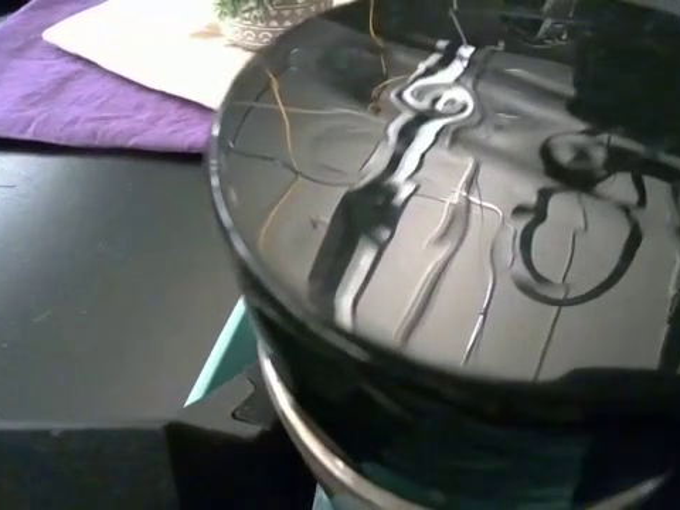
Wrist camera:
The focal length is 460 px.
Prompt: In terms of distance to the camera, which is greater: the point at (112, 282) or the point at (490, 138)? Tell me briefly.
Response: Looks like the point at (112, 282).

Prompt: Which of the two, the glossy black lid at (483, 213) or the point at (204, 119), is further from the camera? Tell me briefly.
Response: That's the point at (204, 119).

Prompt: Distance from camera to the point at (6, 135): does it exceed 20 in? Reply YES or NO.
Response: NO.

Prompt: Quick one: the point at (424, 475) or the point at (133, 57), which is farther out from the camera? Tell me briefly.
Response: The point at (133, 57) lies farther out.

